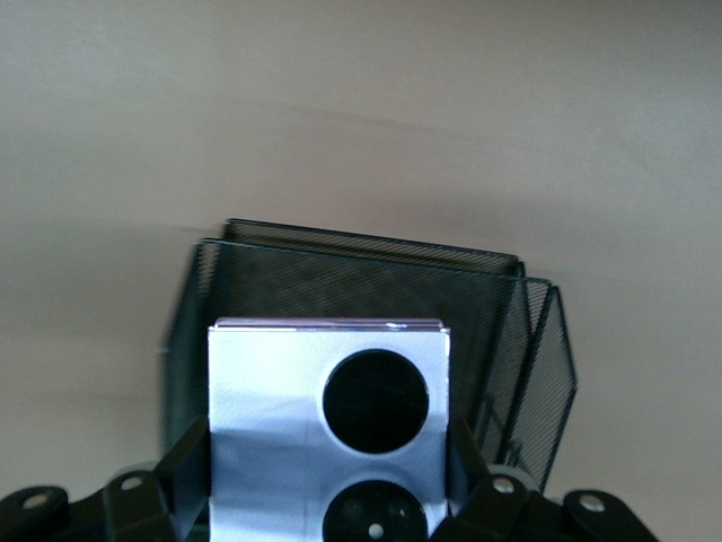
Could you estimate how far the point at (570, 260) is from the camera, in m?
It's about 0.373 metres away.
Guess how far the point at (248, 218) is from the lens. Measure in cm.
That's 34.1 centimetres.
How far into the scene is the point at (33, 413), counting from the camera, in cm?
Somewhere near 37.7 centimetres.
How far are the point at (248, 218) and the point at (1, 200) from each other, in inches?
They're about 7.1 inches apart.
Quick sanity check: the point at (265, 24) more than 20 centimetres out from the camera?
yes
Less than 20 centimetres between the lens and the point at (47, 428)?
no
